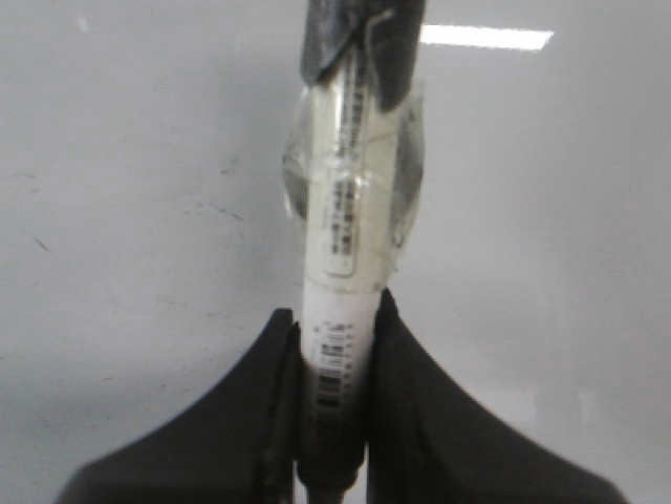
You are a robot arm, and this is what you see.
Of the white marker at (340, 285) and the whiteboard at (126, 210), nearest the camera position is the white marker.
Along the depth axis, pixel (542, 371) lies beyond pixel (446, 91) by 3.0cm.
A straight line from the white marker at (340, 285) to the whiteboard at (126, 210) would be 8.9cm long.
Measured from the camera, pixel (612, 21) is 14.4cm away.
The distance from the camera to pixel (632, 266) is 16.7cm.
